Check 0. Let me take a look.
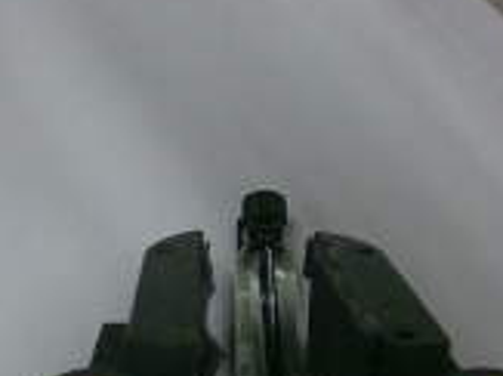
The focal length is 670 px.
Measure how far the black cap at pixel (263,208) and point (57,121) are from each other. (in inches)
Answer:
2.3in
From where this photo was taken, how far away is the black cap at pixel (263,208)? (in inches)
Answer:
3.9in
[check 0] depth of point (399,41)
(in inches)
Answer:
6.1in
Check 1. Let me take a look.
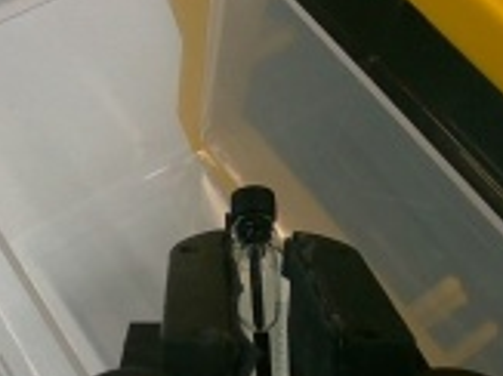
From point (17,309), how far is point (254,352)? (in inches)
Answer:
1.3in
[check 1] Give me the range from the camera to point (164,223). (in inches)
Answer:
8.5in
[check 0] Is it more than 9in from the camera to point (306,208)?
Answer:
nope
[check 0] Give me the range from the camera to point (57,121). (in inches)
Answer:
5.4in
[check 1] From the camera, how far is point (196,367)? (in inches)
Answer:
2.9in
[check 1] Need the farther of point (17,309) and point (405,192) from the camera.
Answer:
point (405,192)
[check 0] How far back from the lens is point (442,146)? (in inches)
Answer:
5.5in
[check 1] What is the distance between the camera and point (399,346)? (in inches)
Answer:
2.9in
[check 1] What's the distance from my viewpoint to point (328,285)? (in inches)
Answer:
3.4in
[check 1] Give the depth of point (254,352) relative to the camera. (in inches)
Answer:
3.4in
